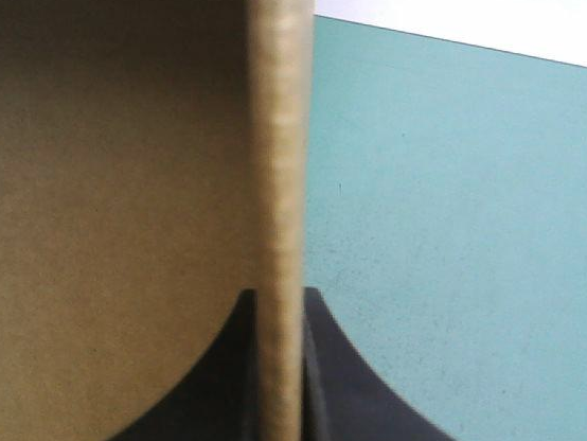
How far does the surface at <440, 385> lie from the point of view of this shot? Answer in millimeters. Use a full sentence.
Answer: The surface at <440, 385> appears at a camera distance of 435 millimeters.
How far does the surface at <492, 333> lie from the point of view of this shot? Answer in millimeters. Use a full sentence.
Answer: The surface at <492, 333> appears at a camera distance of 452 millimeters.
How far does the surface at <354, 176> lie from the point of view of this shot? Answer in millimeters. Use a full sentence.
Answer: The surface at <354, 176> appears at a camera distance of 521 millimeters.
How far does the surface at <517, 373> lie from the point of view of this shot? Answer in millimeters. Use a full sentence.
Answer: The surface at <517, 373> appears at a camera distance of 438 millimeters.
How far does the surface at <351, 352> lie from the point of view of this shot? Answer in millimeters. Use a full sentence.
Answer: The surface at <351, 352> appears at a camera distance of 94 millimeters.
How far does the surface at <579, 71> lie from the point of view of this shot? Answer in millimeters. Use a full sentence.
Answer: The surface at <579, 71> appears at a camera distance of 566 millimeters.
